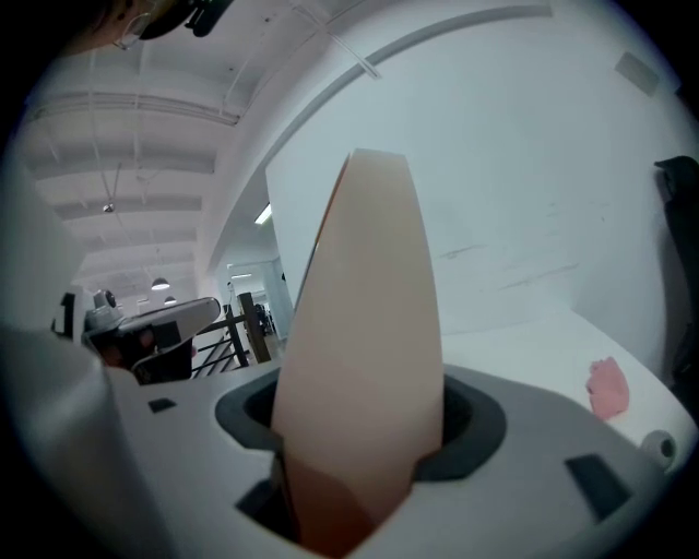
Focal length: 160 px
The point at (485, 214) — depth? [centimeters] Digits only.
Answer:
43.1
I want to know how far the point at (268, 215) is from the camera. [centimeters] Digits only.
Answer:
341.4
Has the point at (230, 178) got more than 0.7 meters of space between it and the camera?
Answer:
Yes
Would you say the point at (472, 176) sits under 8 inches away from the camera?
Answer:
No
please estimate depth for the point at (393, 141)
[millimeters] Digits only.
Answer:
563
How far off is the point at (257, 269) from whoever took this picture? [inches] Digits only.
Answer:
189.4
